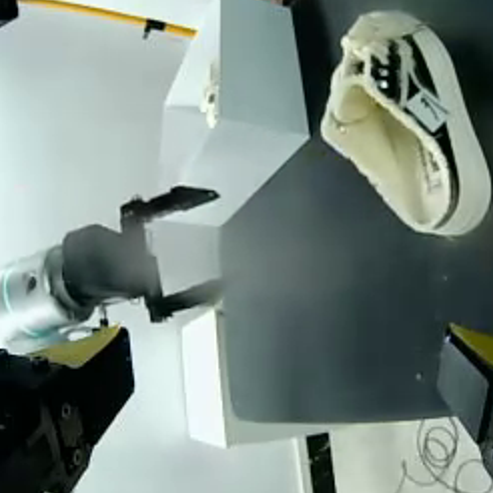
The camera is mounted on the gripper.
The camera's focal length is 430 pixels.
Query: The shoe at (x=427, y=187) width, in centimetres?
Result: That'd be about 11.8 centimetres.
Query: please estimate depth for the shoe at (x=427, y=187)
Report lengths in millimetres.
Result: That's 357 millimetres.
